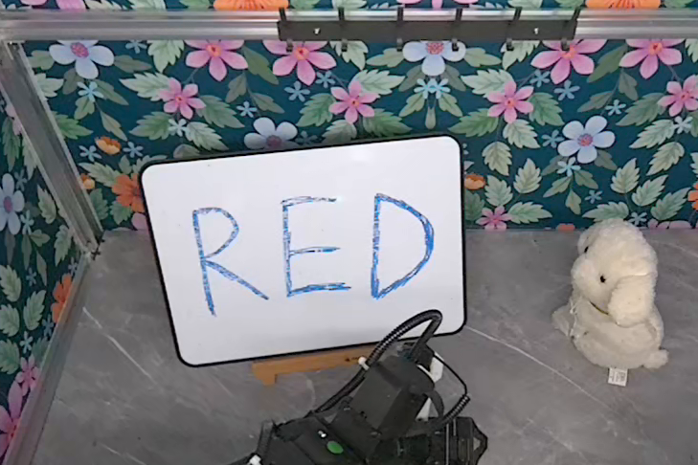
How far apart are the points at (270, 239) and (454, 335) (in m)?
0.303
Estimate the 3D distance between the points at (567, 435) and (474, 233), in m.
0.418
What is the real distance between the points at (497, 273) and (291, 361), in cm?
39.8
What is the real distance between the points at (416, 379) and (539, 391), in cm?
42.1
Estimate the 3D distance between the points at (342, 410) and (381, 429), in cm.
4.1
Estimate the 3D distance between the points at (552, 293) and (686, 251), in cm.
26.6
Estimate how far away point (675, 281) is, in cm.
117.1
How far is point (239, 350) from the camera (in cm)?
99.1
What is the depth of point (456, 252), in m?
0.980
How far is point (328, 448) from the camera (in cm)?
62.7
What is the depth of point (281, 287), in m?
0.965
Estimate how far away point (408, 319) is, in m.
0.666
